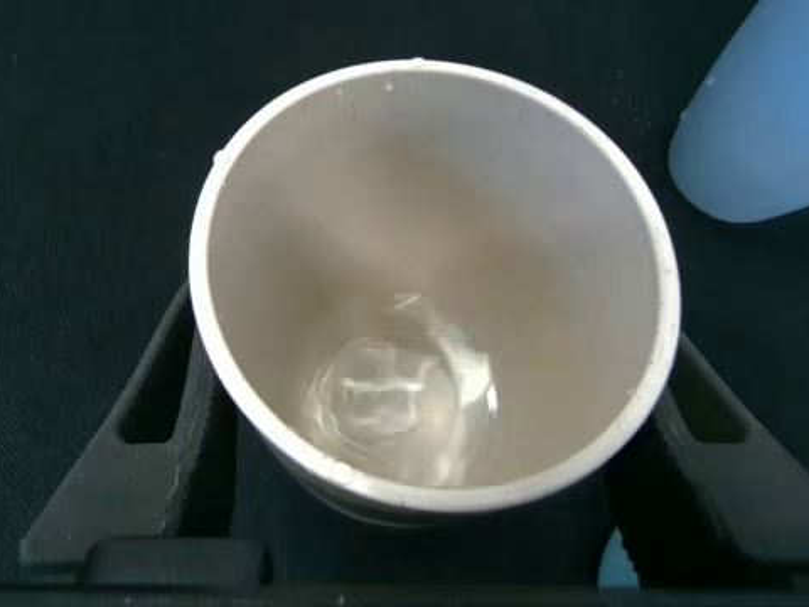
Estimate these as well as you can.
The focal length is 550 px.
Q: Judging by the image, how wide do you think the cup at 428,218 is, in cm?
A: 7.1 centimeters
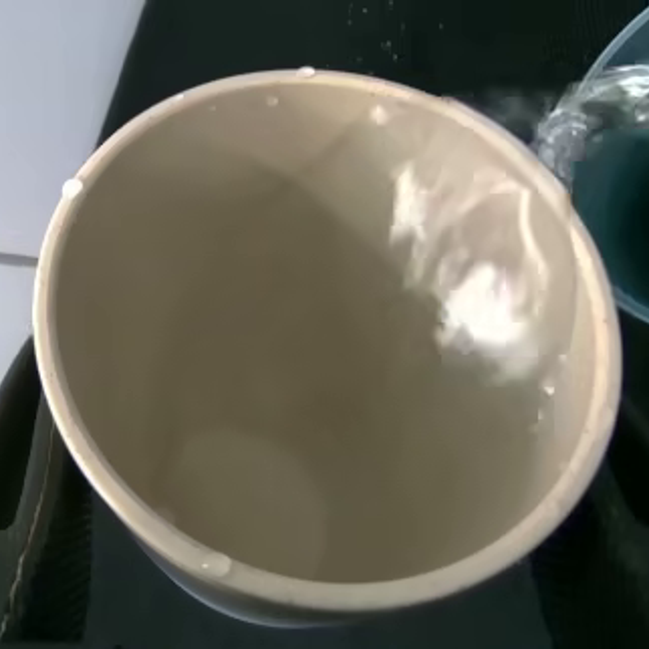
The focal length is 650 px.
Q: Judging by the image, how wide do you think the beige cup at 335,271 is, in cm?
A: 6.8 centimeters
